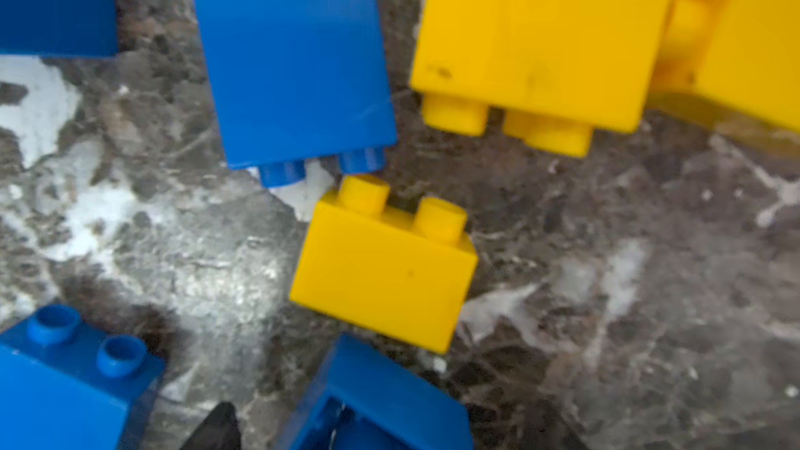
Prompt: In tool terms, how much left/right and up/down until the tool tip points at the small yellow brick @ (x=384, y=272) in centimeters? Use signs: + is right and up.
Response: 0.2, 3.2

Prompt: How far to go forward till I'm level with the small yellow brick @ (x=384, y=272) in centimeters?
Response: 0.6

